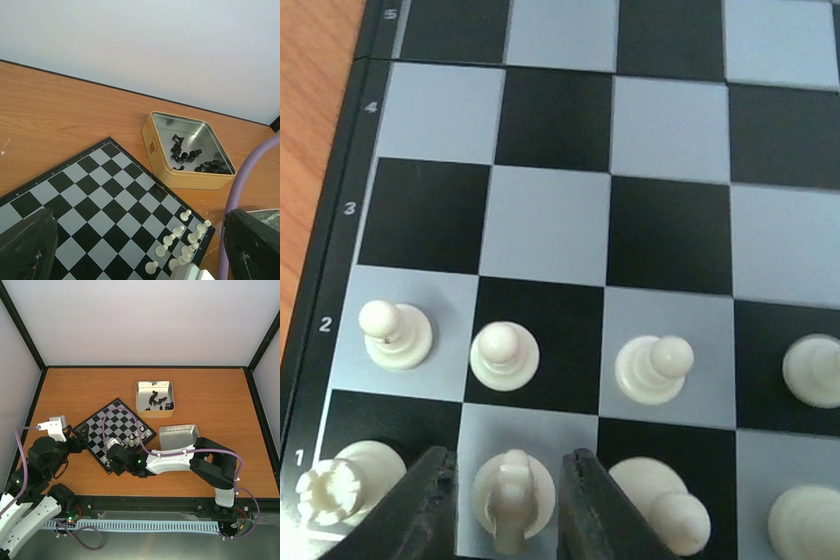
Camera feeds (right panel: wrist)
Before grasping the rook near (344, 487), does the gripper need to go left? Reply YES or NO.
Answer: YES
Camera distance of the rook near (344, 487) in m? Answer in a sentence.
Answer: I'd estimate 0.086 metres.
